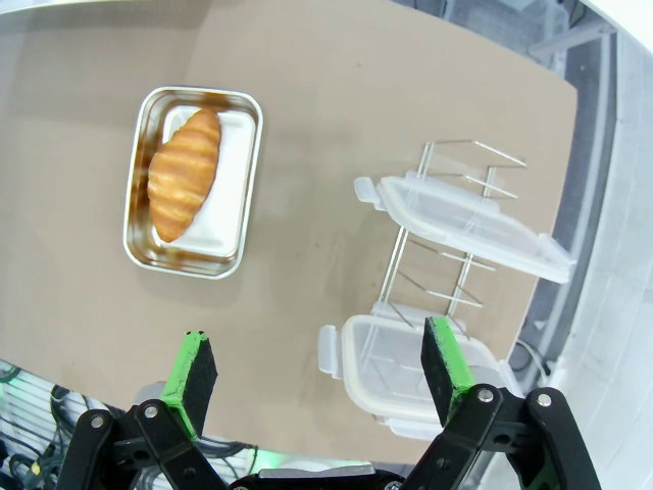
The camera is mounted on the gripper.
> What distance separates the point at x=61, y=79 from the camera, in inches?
14.2 inches
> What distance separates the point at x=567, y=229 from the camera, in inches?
55.1 inches
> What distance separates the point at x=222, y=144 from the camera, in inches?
15.4 inches
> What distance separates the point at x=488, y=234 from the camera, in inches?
11.7 inches
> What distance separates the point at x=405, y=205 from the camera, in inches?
11.0 inches
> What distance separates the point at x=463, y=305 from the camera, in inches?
17.8 inches
